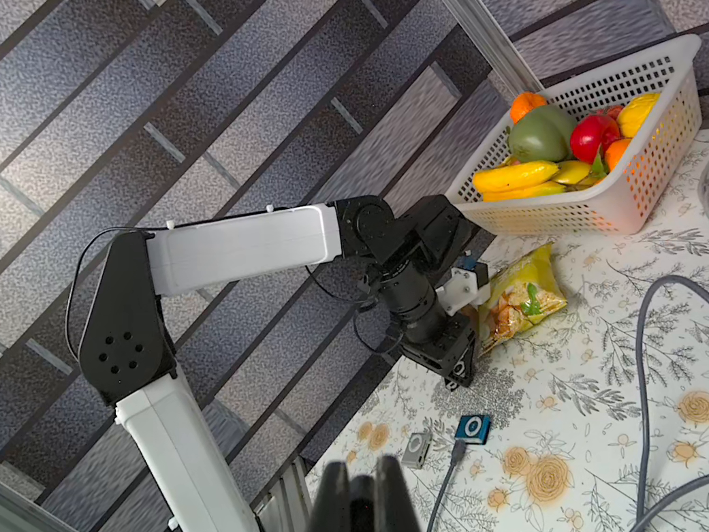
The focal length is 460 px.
In this image, the depth of the point at [427, 163] is roughly 81.3 centimetres.
Ranking the point at [254, 456] and the point at [100, 209] by depth, the farther comes out as the point at [254, 456].
Relative to the camera, the point at [487, 164] sits at a depth of 82.2 centimetres.
Measured from the camera, the point at [530, 240] is 71.1 centimetres away.
The camera's distance to the point at [243, 50] comes out to 69.1 centimetres.
The z-distance from the camera to the point at [98, 407] is 70.9 centimetres.
